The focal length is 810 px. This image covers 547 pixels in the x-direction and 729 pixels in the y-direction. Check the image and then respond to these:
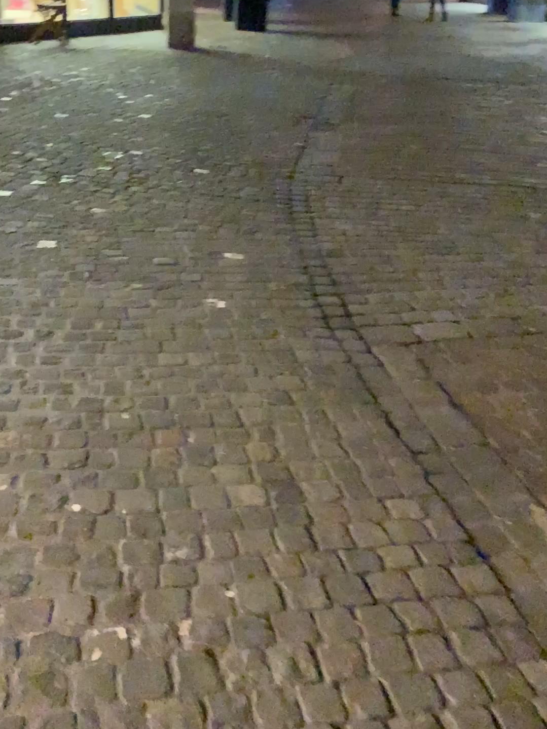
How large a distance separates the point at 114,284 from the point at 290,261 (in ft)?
2.86

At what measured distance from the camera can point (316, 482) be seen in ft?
7.30

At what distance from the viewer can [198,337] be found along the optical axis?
9.73ft

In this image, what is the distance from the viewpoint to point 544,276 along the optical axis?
3778mm

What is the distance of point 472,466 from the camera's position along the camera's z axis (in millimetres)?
2353

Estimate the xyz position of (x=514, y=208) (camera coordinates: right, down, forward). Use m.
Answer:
(1.40, -0.91, 4.78)

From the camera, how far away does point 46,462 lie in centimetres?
215

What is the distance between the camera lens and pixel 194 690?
1542mm

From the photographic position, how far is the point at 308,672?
5.30ft

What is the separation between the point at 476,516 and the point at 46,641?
1147 millimetres

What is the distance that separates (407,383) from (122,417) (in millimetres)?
990

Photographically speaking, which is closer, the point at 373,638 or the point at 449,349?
the point at 373,638

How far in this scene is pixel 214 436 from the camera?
7.77ft

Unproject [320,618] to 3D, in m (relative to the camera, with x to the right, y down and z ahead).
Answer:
(0.10, 0.56, 1.75)

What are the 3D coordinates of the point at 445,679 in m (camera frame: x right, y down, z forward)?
(0.35, 0.64, 1.64)

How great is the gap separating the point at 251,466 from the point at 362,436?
0.39 m

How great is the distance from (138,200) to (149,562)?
2.91 m

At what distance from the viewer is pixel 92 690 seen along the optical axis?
4.96 ft

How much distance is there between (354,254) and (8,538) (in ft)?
8.19
